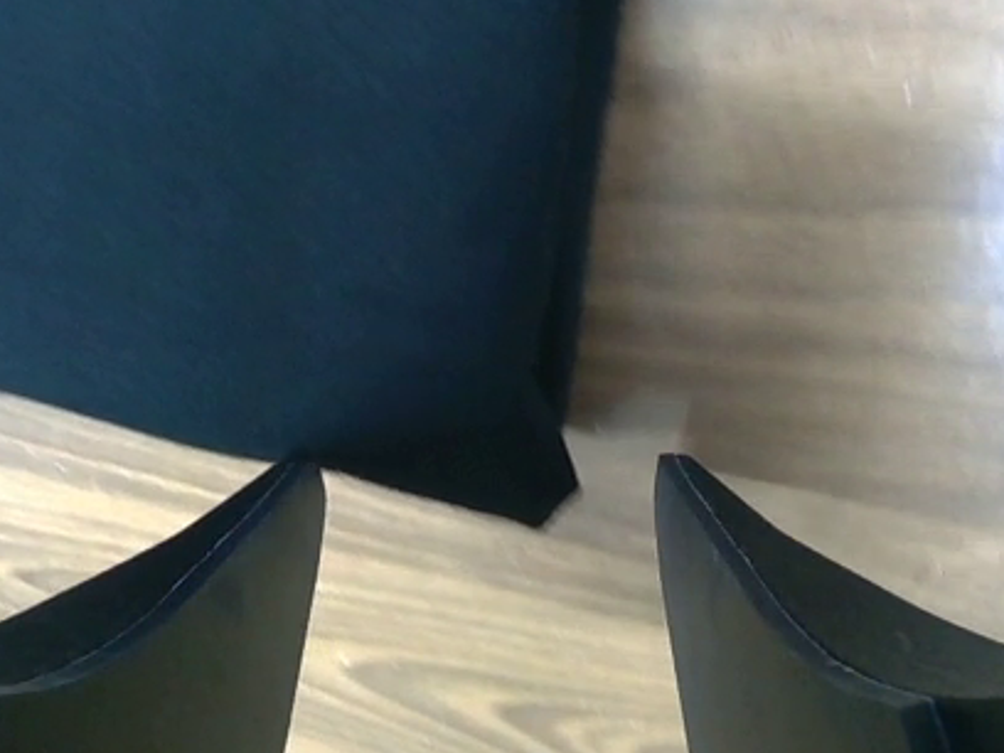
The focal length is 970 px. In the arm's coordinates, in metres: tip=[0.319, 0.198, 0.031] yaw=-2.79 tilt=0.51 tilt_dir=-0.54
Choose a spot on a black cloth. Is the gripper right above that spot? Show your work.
Black cloth: at (168, 87)
Where the gripper would land: (521, 420)
Error right in the picture ≈ -0.058 m
Error up in the picture ≈ 0.052 m
Picture right, in the arm's axes = (cos(yaw), sin(yaw)) = (cos(-2.79), sin(-2.79)) = (-0.939, -0.344)
Picture up, in the arm's axes = (-sin(yaw), cos(yaw)) = (0.344, -0.939)
Move = error right × picture right + error up × picture up = -0.058 × (-0.939, -0.344) + 0.052 × (0.344, -0.939) = (0.072, -0.029) m
Goal = tip + move = (0.319, 0.198) + (0.072, -0.029) = (0.391, 0.169) m
Length of the move = √(0.072² + (-0.029)²) = 0.078 m
Lined up (within 0.02 m)? 0.078 ≥ 0.02, so no
